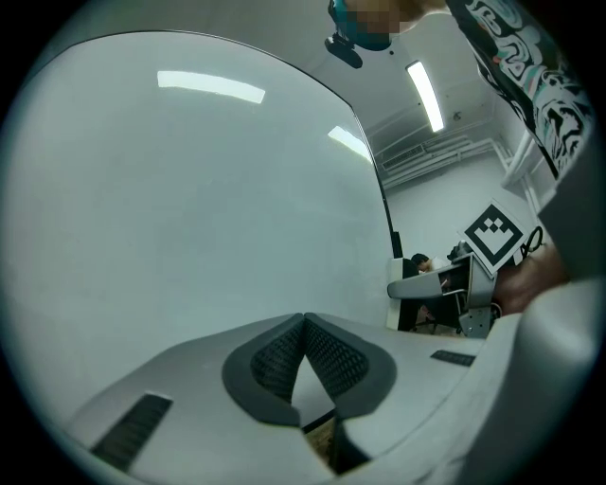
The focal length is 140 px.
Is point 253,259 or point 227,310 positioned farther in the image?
point 253,259

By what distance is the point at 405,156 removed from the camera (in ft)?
7.753

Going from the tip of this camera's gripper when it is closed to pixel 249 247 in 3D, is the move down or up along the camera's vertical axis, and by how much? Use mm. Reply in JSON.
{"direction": "up", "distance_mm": 48}

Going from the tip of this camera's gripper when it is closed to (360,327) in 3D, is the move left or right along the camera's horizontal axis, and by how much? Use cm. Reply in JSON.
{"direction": "right", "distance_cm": 2.9}

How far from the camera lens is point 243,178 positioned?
14.1 centimetres

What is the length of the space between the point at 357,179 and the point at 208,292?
327mm

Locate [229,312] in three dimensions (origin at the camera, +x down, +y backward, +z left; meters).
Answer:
(0.062, -0.111, 0.066)

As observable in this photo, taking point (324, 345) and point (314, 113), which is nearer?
point (324, 345)

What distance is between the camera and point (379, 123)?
6.530 feet

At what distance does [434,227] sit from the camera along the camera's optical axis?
96.87 inches

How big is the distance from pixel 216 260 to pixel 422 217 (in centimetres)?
380.6

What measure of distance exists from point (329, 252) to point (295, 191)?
0.093 meters

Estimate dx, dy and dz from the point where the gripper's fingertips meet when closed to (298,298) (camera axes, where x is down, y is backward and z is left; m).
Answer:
(0.010, -0.043, 0.014)

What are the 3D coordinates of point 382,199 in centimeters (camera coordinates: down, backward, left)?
(-11.6, -35.2, -21.3)

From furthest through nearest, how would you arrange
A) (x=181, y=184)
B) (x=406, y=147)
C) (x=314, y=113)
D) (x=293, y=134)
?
(x=406, y=147), (x=314, y=113), (x=293, y=134), (x=181, y=184)

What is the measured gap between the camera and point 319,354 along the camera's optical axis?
8.2 centimetres

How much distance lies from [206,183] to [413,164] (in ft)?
11.955

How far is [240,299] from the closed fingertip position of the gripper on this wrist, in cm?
6.6

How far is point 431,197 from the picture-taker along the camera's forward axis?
2532 millimetres

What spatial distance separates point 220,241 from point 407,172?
145.52 inches

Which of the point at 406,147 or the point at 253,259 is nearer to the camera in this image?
the point at 253,259

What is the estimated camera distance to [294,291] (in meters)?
0.152

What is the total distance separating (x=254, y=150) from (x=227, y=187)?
0.065 m

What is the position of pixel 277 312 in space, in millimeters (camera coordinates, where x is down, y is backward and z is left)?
(72, -136, 26)

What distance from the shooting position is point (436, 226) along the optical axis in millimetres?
2432

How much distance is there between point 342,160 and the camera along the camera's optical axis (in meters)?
0.270

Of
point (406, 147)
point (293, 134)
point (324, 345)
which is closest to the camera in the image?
point (324, 345)
